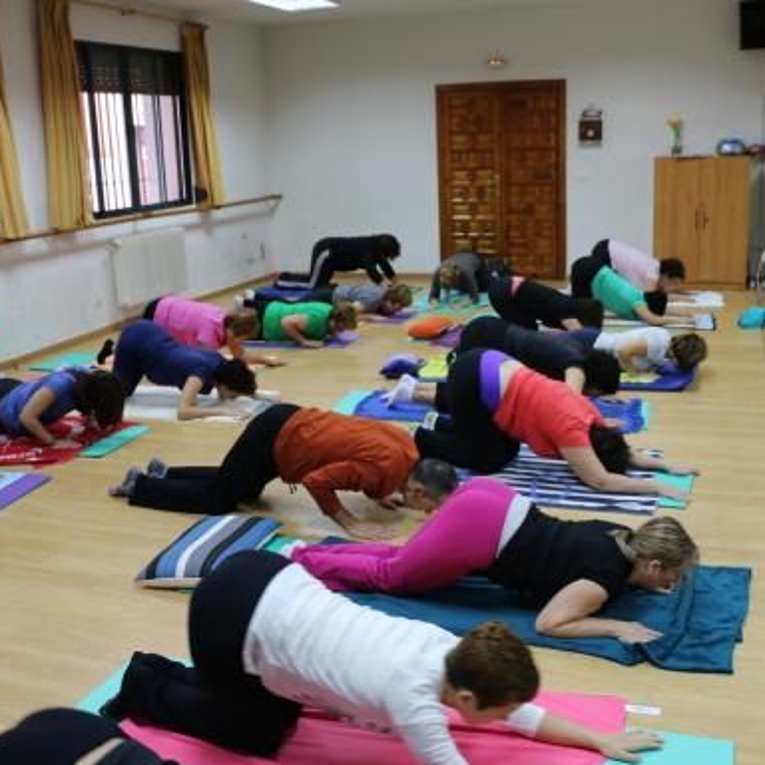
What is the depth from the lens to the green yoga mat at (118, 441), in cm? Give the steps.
Edge pixels: (83, 457), (145, 425)
Physical size parallel to the image plane ~ 37.3 cm
Size in the image = sqrt((145 - 83)**2 + (457 - 425)**2) = 70 px
Focal length ~ 970 px
Depth = focal length * physical size / size in the image = 970 * 37.3 / 70 = 516.9 cm
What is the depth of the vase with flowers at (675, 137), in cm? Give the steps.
Edge pixels: (674, 118), (677, 155)
Physical size parallel to the image plane ~ 37.2 cm
Size in the image = sqrt((677 - 674)**2 + (155 - 118)**2) = 37 px
Depth = focal length * physical size / size in the image = 970 * 37.2 / 37 = 975.2 cm
